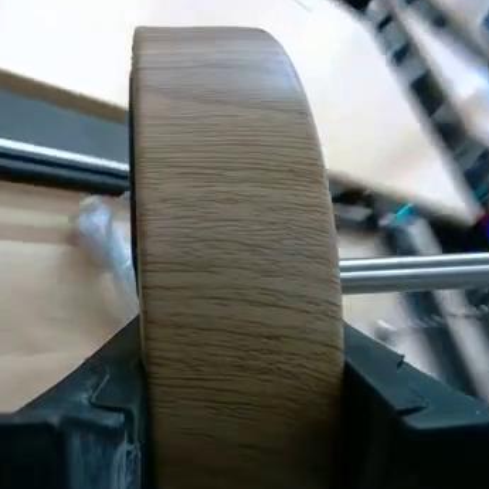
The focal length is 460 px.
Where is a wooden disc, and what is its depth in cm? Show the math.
Location: (235, 226)
Opposite edges: (138, 267), (336, 255)
Apparent span = sqrt((336 - 138)^2 + (267 - 255)^2) = 198 px
Real span ≈ 3.4 cm
Distance = focal length * real span / apparent span = 460 * 3.4 / 198 = 7.9 cm
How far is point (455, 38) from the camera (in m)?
2.677
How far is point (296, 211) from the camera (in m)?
0.081
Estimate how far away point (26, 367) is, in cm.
31.2
